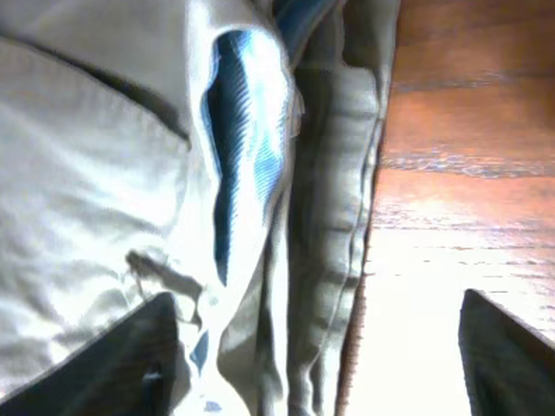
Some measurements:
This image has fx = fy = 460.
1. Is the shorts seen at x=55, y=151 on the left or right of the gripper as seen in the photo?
My answer: left.
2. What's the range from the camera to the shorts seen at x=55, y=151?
Roughly 21.4 centimeters from the viewpoint.
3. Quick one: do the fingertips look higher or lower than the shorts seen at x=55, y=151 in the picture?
In the picture, the fingertips appear lower than the shorts seen at x=55, y=151.
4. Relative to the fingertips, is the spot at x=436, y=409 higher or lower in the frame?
In the frame, the spot at x=436, y=409 appears lower than the fingertips.
